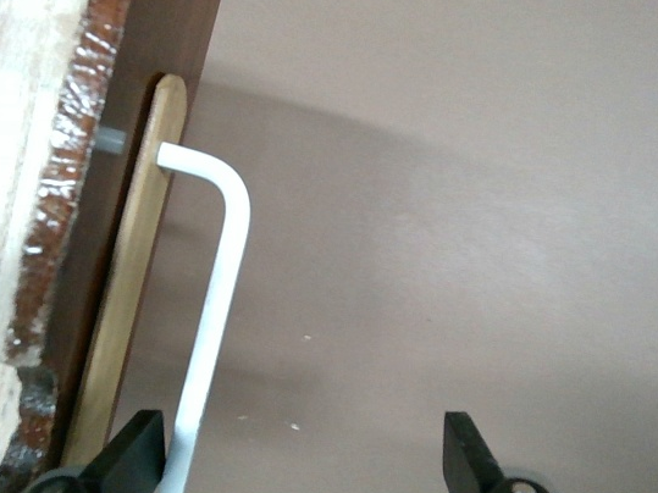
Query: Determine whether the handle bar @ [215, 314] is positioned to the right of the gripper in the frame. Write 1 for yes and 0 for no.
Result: 0
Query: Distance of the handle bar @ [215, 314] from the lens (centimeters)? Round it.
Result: About 14 cm.
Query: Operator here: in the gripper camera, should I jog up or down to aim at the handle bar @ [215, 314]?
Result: Up, in the camera frame.
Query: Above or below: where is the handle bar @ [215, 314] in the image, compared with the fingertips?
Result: In the image, the handle bar @ [215, 314] is above the fingertips.
